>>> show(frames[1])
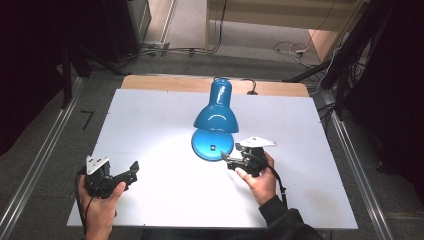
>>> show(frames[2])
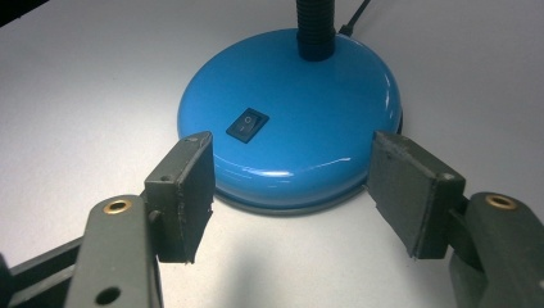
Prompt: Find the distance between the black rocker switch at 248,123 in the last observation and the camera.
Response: 6.2 in

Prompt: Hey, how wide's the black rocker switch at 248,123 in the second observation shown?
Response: 0.8 in

